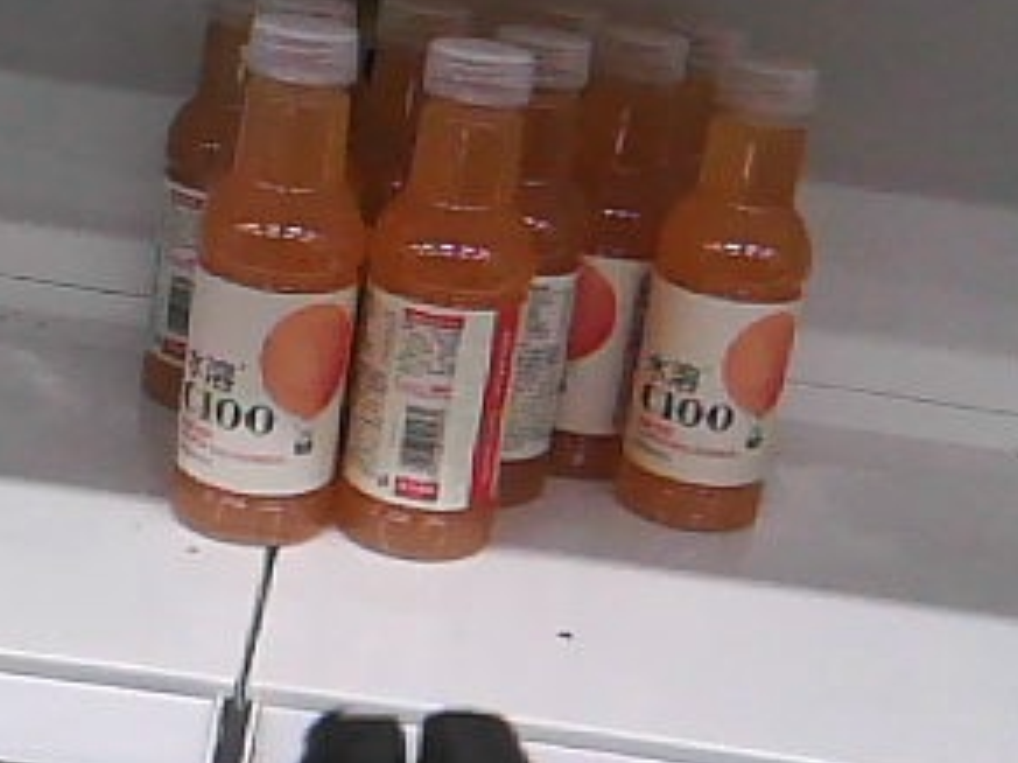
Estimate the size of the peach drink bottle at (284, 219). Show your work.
Real size ≈ 20.0 cm
Edges: (244, 542), (310, 14)
Size in pixels = sqrt((310 - 244)^2 + (542 - 14)^2) = 532 px
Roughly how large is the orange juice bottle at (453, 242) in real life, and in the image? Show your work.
Real size ≈ 19.7 cm
Edges: (412, 558), (480, 44)
Size in pixels = sqrt((480 - 412)^2 + (558 - 44)^2) = 518 px
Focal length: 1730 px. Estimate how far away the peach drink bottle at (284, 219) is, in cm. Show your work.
Depth = focal length * real size / size in pixels = 1730 * 20.0 / 532 = 65.0 cm
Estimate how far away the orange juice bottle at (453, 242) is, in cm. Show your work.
Depth = focal length * real size / size in pixels = 1730 * 19.7 / 518 = 65.8 cm
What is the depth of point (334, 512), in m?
0.69
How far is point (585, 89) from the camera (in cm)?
73.2
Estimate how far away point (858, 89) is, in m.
0.83
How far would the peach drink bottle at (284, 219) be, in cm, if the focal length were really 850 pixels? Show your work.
Depth = focal length * real size / size in pixels = 850 * 20.0 / 532 = 32.0 cm
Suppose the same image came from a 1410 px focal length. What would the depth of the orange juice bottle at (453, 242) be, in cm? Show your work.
Depth = focal length * real size / size in pixels = 1410 * 19.7 / 518 = 53.6 cm
